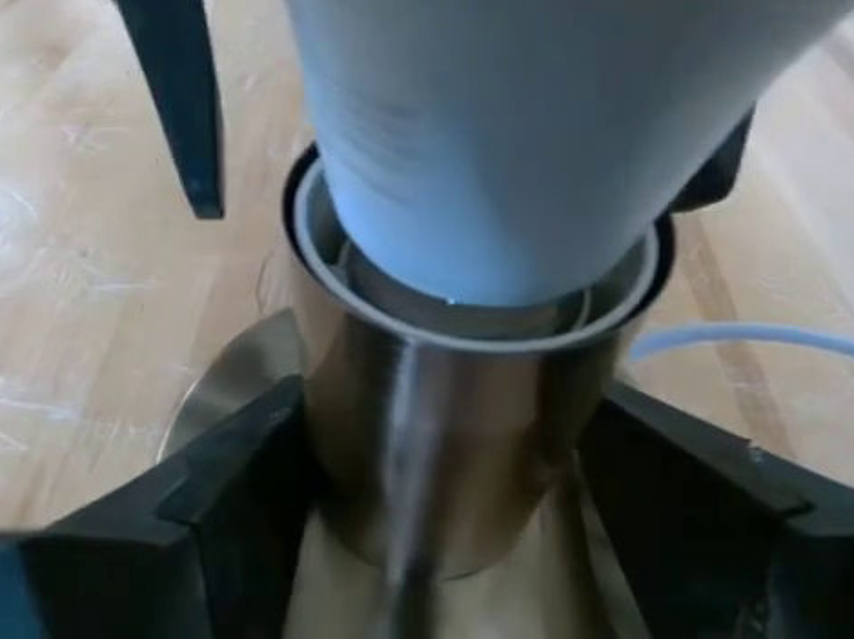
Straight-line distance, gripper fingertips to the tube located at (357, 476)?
25 millimeters
